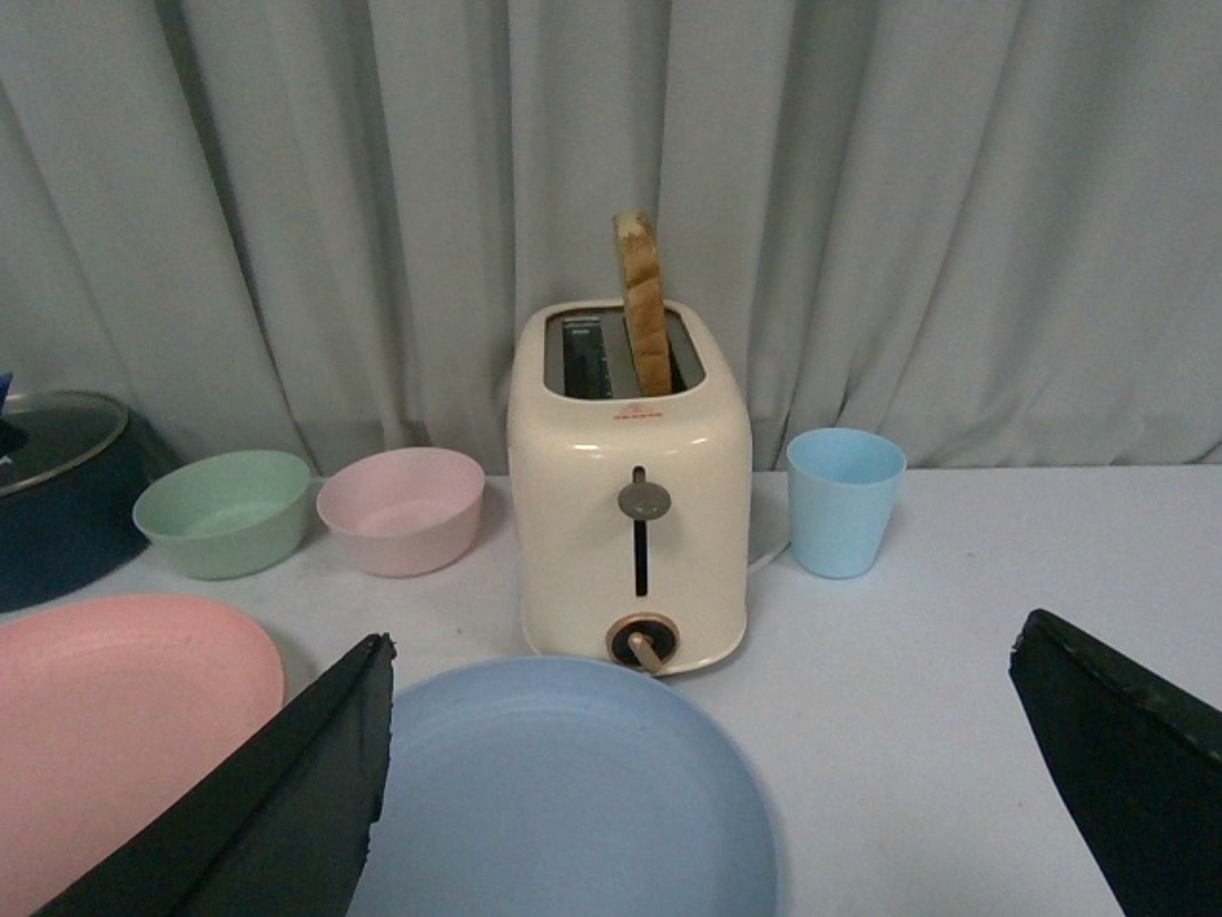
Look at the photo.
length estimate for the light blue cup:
10.3 cm
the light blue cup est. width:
6.6 cm
